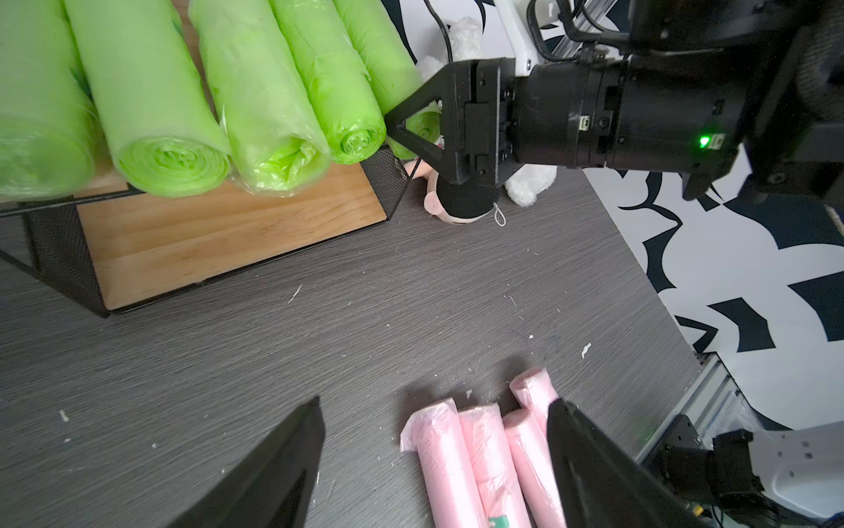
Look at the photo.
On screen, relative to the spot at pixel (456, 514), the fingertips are higher.
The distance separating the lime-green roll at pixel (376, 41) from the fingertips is 0.252 m.
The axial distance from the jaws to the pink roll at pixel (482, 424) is 0.146 m.
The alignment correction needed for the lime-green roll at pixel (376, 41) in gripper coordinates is 0.042 m to the left and 0.123 m up.
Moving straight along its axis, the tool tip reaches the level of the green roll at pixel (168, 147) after 0.088 m.
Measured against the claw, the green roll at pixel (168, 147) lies left.
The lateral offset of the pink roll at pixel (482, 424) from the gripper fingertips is 0.056 m to the right.
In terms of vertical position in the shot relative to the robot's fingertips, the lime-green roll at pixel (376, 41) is further up.
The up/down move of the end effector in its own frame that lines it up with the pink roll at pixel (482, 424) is 0.212 m down.
